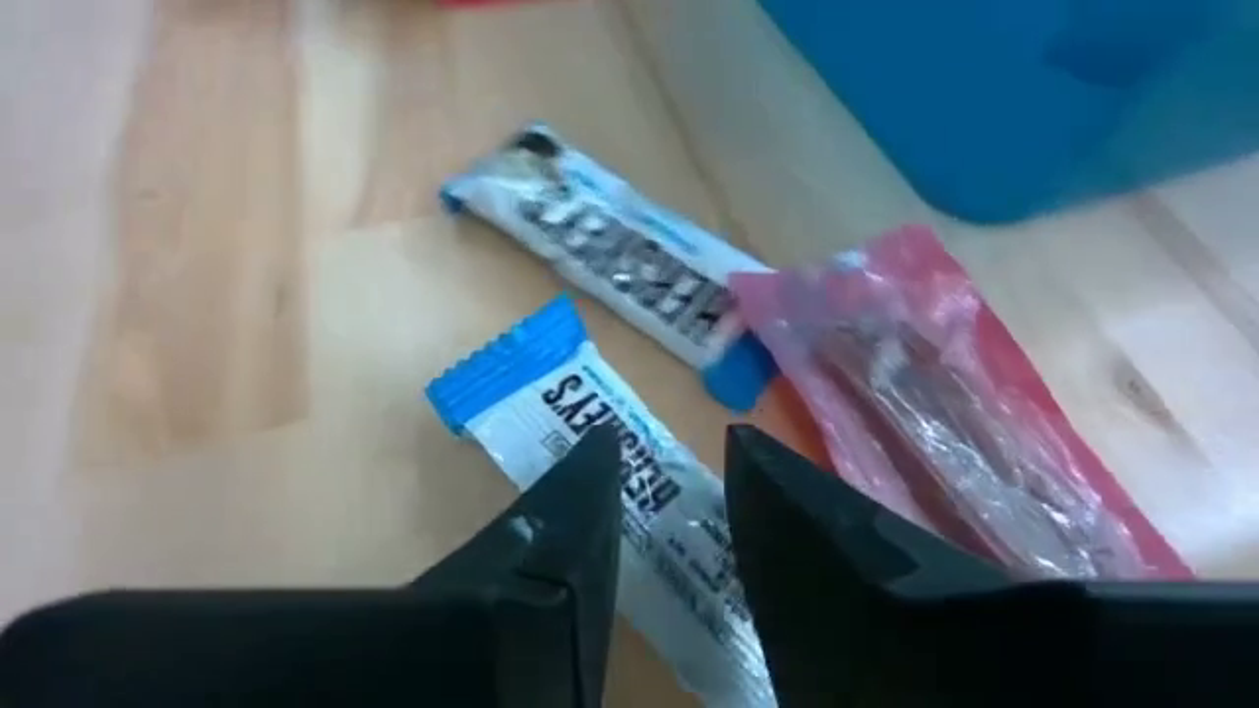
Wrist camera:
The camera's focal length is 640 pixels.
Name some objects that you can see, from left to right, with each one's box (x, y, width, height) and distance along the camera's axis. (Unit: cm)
pink clear candy package: [732, 226, 460, 352]; 12.5 cm
blue plastic container: [761, 0, 498, 222]; 13.8 cm

